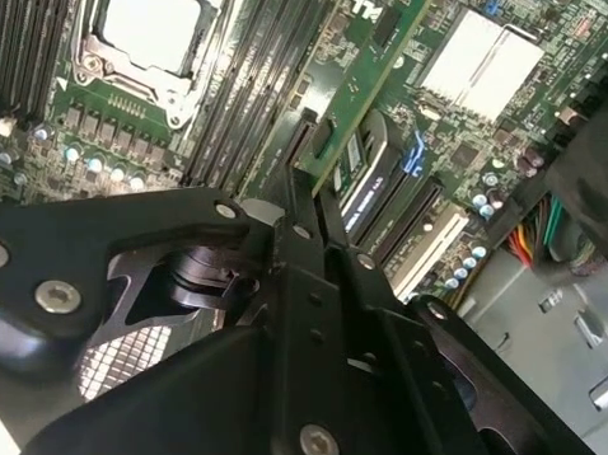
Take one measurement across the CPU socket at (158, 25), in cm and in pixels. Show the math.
True size ≈ 7.8 cm
Opposite edges: (78, 10), (228, 39)
Size in pixels = sqrt((228 - 78)^2 + (39 - 10)^2) = 153 px
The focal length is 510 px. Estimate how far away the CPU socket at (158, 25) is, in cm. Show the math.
Depth = focal length * true size / size in pixels = 510 * 7.8 / 153 = 26.0 cm
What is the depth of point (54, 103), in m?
0.288
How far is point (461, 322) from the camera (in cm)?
12.2
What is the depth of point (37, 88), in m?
0.281
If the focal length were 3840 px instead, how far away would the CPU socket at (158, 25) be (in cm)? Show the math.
Depth = focal length * true size / size in pixels = 3840 * 7.8 / 153 = 195.8 cm
